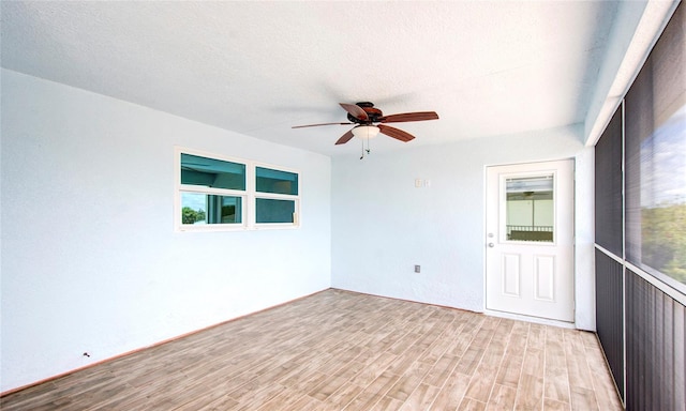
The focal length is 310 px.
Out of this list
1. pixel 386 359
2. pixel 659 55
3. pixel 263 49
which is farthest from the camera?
pixel 386 359

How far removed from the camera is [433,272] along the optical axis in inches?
183

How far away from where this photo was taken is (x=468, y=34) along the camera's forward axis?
188cm

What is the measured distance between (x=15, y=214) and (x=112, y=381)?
1530 mm

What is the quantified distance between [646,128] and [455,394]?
2110mm

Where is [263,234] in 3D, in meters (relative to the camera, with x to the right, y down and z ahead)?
(-1.16, 0.43, 4.49)

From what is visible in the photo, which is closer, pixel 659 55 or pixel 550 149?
pixel 659 55

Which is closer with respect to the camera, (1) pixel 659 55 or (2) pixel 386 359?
(1) pixel 659 55

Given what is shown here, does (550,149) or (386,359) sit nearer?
(386,359)

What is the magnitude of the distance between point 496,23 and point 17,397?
4167 millimetres

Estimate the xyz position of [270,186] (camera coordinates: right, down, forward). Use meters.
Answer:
(-1.10, -0.29, 4.70)

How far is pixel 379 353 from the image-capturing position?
3.04 meters

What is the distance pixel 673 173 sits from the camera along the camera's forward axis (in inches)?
51.3

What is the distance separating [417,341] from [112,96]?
12.8ft

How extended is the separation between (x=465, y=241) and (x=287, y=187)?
283 cm

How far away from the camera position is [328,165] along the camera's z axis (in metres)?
5.74

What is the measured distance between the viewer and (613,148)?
247 cm

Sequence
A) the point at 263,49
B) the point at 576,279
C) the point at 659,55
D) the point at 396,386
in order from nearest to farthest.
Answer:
the point at 659,55 → the point at 263,49 → the point at 396,386 → the point at 576,279

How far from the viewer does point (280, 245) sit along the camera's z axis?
187 inches

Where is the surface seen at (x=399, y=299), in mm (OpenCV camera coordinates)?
(905, 1508, 4969)

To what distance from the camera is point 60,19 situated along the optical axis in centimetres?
176

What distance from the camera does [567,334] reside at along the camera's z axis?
3.51 meters

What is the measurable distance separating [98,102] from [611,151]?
4516 mm
